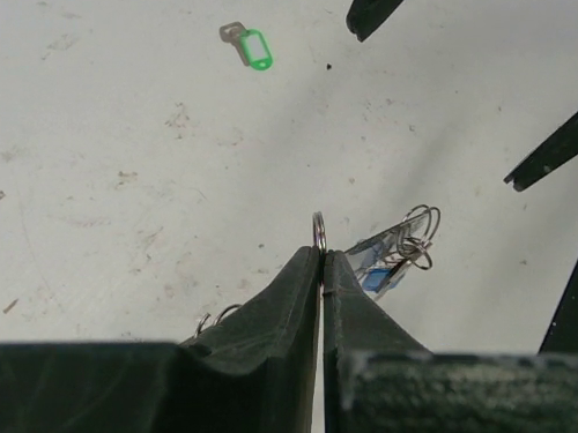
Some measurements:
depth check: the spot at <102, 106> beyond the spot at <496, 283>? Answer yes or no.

Yes

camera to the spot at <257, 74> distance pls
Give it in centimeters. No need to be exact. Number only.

47

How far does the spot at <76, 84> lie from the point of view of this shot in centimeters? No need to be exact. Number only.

46

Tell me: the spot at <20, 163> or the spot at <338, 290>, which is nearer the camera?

spot at <338, 290>

